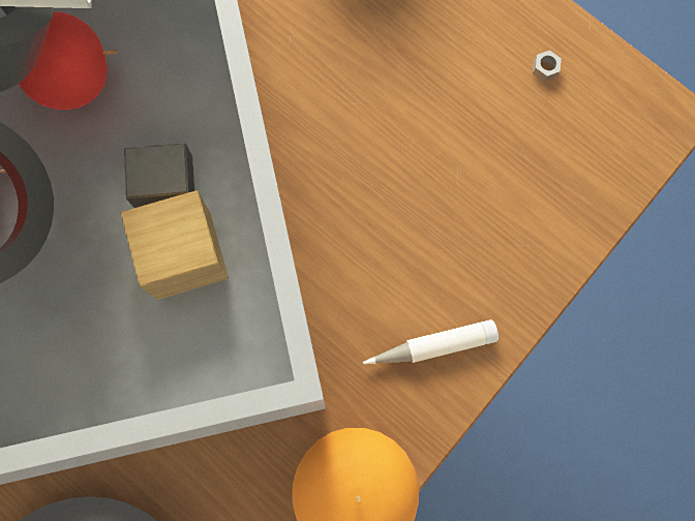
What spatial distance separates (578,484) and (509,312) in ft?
2.364

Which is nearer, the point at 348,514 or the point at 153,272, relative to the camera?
the point at 348,514

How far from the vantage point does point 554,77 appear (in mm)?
570

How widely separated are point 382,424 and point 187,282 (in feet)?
0.550

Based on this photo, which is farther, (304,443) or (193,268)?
(304,443)

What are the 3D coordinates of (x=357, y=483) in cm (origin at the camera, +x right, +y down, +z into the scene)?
(0.6, 13.2, 43.1)

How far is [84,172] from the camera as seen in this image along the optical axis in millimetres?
542

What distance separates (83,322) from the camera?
1.699 feet

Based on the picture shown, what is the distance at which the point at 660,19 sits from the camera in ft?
4.307

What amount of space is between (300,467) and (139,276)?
0.160 m

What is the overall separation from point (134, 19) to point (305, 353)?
0.382 metres

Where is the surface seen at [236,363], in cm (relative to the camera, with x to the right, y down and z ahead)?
(-7.9, 7.3, 51.4)

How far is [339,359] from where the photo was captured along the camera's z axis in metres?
0.520

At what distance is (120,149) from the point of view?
0.547 m

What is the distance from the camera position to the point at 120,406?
19.92 inches

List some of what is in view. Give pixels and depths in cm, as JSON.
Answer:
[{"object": "nut", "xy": [551, 61], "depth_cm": 57.0}, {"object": "block", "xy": [174, 245], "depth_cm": 47.8}]

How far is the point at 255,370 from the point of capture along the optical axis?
0.514m
